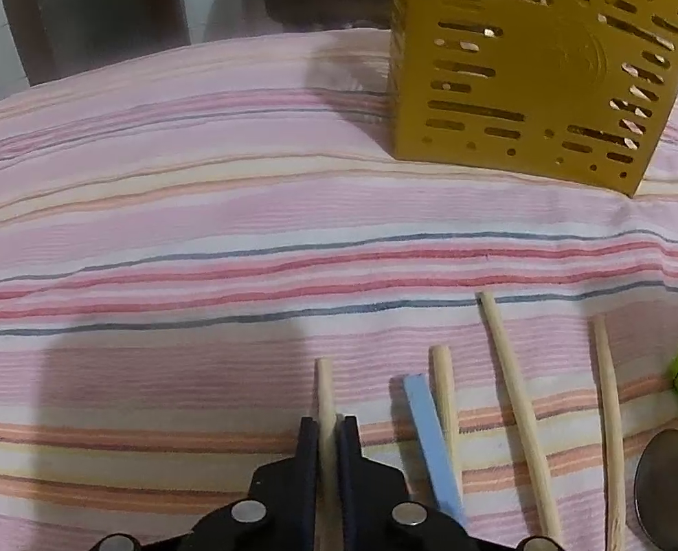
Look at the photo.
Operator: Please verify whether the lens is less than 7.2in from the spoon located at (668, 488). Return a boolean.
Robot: true
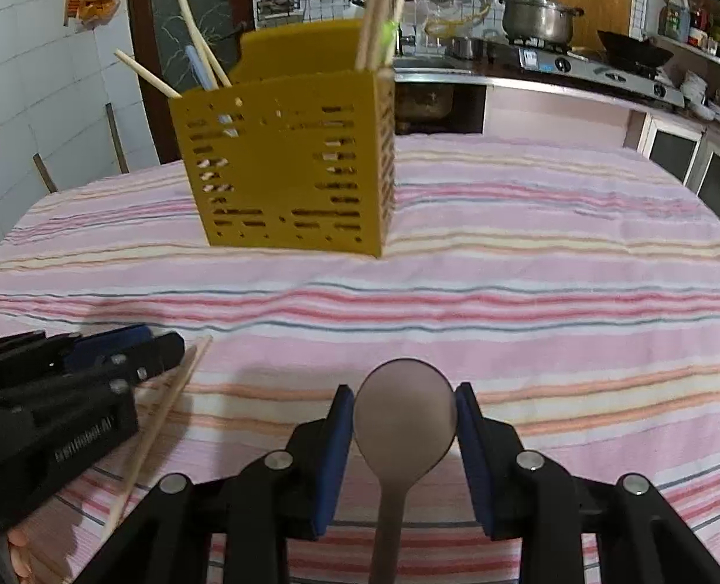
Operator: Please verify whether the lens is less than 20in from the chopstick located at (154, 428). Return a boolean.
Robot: true
